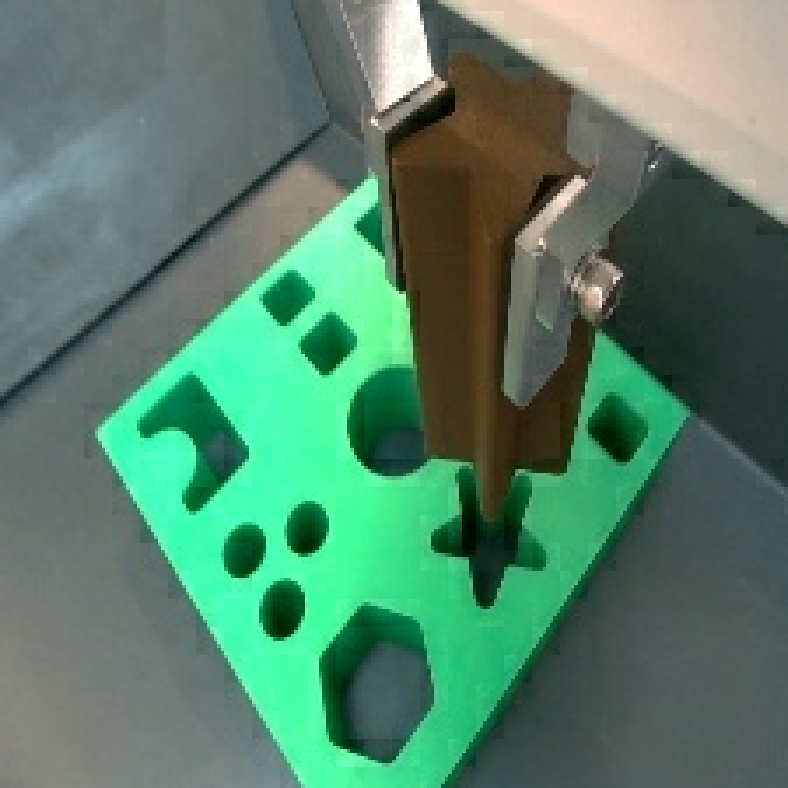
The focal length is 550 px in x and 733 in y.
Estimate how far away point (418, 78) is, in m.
0.134
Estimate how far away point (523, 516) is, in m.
0.299
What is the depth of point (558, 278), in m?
0.108
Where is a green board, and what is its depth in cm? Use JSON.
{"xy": [264, 464], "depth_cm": 28.8}
